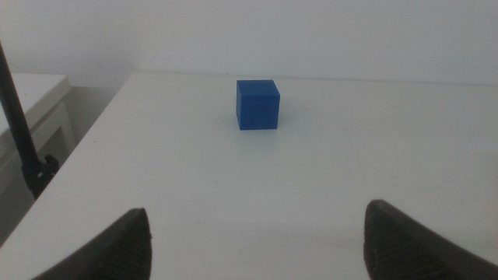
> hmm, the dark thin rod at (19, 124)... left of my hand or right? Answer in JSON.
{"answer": "left"}
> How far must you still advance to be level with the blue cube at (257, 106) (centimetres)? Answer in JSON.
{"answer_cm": 33.8}
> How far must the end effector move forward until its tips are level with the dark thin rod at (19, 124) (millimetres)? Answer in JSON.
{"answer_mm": 312}
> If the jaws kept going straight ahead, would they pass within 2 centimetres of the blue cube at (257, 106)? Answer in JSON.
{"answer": false}
